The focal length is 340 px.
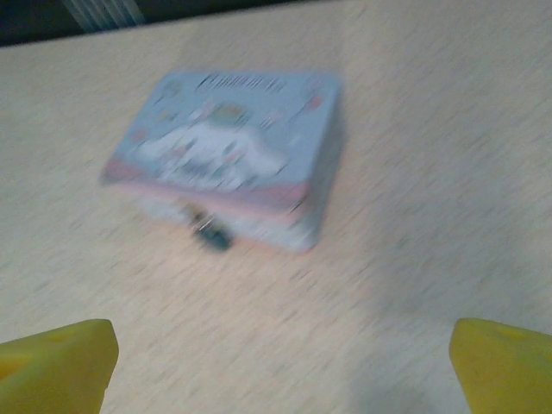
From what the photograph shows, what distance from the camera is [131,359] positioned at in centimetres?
27.0

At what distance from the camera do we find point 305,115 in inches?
9.80

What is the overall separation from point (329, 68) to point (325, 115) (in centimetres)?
16.6

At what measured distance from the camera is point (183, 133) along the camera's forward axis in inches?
10.80

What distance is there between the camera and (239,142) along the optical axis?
253 millimetres

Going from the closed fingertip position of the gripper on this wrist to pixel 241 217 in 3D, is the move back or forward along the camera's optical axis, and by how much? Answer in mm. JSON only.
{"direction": "forward", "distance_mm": 152}

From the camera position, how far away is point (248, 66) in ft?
1.374

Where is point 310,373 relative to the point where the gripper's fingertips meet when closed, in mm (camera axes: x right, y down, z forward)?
(22, 78, 140)

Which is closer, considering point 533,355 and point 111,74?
point 533,355

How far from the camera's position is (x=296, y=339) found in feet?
0.807

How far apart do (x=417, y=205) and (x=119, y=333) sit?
0.270m

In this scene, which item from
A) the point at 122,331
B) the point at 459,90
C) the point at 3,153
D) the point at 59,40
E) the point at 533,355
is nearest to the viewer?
the point at 533,355

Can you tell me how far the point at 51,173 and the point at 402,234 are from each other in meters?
0.412

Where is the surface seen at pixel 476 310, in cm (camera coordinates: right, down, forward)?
(13.5, 6.7, 22.6)

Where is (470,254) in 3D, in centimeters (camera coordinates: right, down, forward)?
(14.1, 3.2, 24.5)

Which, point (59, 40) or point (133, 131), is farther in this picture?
point (59, 40)

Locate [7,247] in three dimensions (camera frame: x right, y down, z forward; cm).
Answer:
(-29.9, 4.2, 37.0)

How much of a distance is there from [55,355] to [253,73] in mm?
263

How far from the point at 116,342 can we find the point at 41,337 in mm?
21

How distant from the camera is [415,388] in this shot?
21.3 centimetres

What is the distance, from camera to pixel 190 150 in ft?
0.862

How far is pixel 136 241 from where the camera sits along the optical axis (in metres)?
0.328

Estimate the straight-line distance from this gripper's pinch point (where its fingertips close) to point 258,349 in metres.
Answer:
0.172

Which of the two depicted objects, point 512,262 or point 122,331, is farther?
point 122,331

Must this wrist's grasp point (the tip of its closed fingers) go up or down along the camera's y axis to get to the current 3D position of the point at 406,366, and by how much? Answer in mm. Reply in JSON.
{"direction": "down", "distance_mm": 68}

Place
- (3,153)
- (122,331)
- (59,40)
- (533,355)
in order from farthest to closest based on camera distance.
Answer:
(59,40) > (3,153) > (122,331) > (533,355)

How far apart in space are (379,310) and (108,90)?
1.503ft
